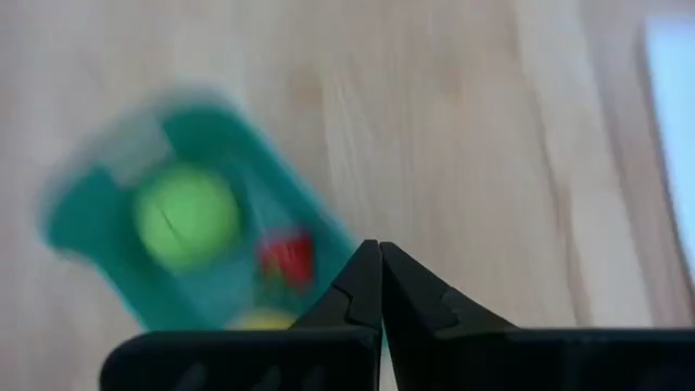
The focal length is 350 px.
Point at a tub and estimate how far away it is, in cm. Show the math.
Pixel: (98, 217)
Edge pixels: (128, 308), (269, 147)
Span in pixels = √((269 − 128)² + (308 − 147)²) = 214 px
True span ≈ 12.1 cm
Distance from the camera = focal length × true span / span in pixels = 350 × 12.1 / 214 = 19.8 cm
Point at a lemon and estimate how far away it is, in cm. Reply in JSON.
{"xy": [264, 319], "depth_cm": 19.2}
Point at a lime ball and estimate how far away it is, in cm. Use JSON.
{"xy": [187, 217], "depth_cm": 18.7}
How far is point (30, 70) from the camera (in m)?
0.211
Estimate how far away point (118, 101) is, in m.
0.212
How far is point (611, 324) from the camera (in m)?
0.211
